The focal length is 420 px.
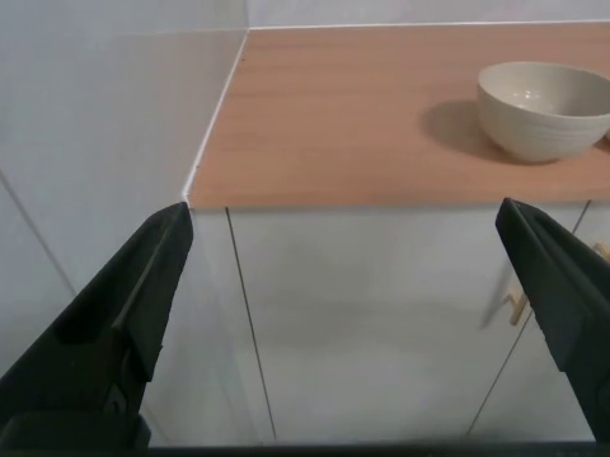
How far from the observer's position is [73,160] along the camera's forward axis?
0.804 feet

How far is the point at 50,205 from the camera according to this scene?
0.737 ft

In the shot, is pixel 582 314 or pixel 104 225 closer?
pixel 582 314

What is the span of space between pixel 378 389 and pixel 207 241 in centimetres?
46.3

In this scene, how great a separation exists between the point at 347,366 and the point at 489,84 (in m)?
0.477

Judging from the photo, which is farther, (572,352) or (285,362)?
(285,362)

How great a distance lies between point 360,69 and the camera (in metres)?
0.688

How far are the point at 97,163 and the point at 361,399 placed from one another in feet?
2.215

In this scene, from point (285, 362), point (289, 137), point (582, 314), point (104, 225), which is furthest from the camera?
point (285, 362)

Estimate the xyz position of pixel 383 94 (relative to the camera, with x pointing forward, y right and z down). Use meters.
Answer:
(0.604, 0.116, -0.197)

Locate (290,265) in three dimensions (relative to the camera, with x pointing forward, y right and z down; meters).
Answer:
(0.506, -0.017, 0.046)

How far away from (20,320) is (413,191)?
333 mm

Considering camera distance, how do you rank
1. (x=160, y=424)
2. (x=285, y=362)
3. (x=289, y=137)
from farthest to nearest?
(x=285, y=362), (x=289, y=137), (x=160, y=424)

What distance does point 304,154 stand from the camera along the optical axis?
1.536ft

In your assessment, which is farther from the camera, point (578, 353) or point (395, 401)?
point (395, 401)

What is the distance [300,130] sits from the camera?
20.31 inches

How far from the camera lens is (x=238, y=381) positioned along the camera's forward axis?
2.216 ft

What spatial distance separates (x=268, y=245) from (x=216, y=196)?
0.098 metres

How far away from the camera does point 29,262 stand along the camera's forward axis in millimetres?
208

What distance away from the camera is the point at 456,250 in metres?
0.491

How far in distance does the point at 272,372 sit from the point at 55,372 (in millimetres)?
664

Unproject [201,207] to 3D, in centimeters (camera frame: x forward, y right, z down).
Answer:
(42.1, -10.4, -2.1)

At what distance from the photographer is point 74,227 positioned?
0.805 ft
